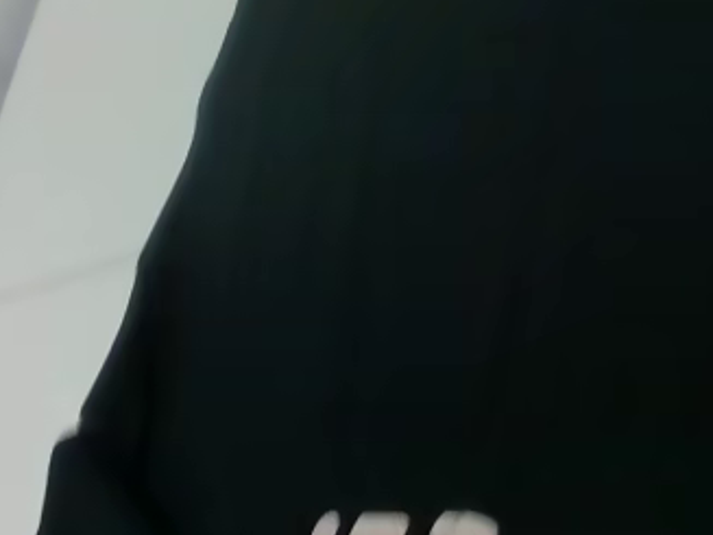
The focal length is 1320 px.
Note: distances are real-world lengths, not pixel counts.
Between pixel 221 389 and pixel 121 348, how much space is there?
3.43 inches

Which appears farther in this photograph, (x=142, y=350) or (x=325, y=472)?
(x=142, y=350)

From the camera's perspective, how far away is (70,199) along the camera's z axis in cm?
76.7

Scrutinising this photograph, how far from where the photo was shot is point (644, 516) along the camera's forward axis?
1.207ft

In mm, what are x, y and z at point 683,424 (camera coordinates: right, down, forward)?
(93, 45, 371)

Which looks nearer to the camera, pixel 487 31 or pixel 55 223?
pixel 487 31

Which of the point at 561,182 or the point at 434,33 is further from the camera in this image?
the point at 434,33

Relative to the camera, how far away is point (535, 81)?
487 millimetres

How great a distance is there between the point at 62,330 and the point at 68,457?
12.1cm

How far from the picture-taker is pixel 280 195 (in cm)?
58.8

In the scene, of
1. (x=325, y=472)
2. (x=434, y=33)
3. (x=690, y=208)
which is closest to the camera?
(x=690, y=208)

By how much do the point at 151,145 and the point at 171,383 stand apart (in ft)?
0.573

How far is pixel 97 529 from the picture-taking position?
555 mm

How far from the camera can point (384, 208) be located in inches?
20.70

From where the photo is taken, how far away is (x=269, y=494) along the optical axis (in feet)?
1.657

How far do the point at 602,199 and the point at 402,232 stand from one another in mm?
101

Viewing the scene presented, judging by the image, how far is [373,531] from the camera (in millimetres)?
452

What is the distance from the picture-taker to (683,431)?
0.370m

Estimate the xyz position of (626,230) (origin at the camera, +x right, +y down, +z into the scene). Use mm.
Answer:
(87, -12, 419)

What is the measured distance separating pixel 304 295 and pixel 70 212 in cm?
26.0

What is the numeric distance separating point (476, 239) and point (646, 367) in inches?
4.10

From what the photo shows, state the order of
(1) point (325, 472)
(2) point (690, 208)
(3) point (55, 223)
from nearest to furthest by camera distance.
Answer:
(2) point (690, 208) < (1) point (325, 472) < (3) point (55, 223)

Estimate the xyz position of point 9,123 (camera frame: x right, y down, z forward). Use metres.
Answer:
(-0.223, -0.093, 0.886)
